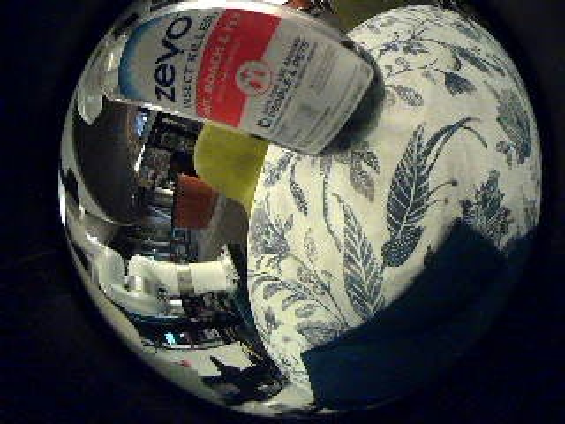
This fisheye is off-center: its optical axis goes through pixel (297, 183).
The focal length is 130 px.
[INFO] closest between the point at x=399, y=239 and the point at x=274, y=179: the point at x=399, y=239
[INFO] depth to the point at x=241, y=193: 78.4 centimetres
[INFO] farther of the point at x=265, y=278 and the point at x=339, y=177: the point at x=265, y=278
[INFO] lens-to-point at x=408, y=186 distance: 8.1 centimetres
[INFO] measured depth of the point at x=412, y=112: 8.3 centimetres
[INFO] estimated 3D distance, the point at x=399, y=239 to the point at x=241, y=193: 83.9 centimetres
